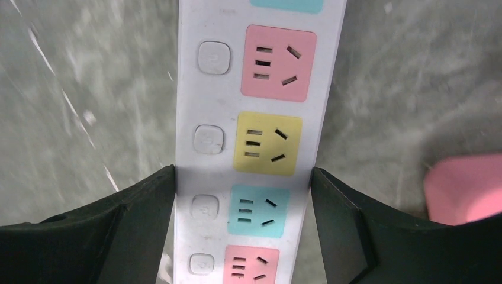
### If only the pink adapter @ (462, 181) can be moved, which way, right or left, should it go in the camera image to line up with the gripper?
left

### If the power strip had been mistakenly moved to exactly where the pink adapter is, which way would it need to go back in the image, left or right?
left

